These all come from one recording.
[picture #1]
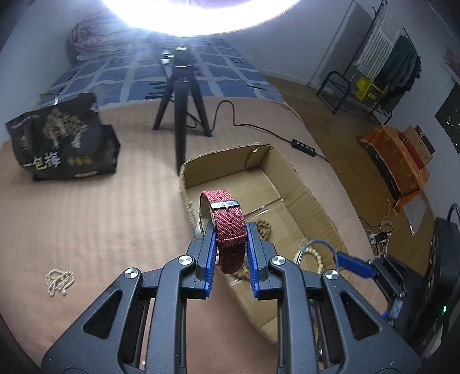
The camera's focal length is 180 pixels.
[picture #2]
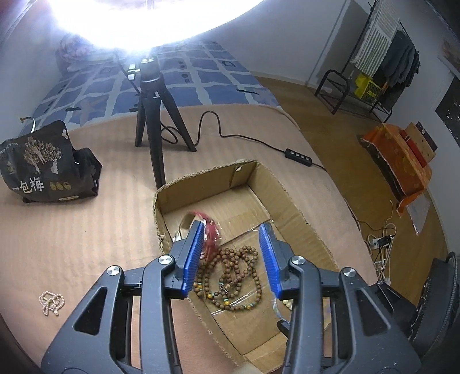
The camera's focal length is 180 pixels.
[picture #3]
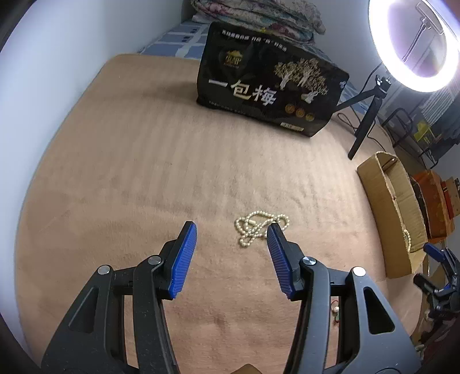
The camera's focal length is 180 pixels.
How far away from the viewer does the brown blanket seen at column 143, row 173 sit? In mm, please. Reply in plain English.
The camera sees the brown blanket seen at column 143, row 173 at a depth of 205 millimetres.
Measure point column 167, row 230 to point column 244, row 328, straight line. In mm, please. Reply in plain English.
Taking depth into account, point column 167, row 230 and point column 244, row 328 are 143 millimetres apart.
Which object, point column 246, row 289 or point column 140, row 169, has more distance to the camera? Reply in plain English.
Out of point column 246, row 289 and point column 140, row 169, the one further from the camera is point column 140, row 169.
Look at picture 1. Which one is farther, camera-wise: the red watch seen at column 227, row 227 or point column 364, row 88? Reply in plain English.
When the red watch seen at column 227, row 227 and point column 364, row 88 are compared by camera distance, the farther is point column 364, row 88.
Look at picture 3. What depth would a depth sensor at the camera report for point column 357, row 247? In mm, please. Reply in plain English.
Point column 357, row 247 appears at a camera distance of 227 millimetres.
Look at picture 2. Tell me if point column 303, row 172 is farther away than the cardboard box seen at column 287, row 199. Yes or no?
Yes.
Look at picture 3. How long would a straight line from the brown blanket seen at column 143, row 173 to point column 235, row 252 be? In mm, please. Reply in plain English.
The direct distance between the brown blanket seen at column 143, row 173 and point column 235, row 252 works out to 147 millimetres.
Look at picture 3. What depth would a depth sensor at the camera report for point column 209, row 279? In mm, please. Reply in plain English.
The distance between the lens and point column 209, row 279 is 167 millimetres.
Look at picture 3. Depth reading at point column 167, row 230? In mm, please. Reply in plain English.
Point column 167, row 230 is at a depth of 181 millimetres.
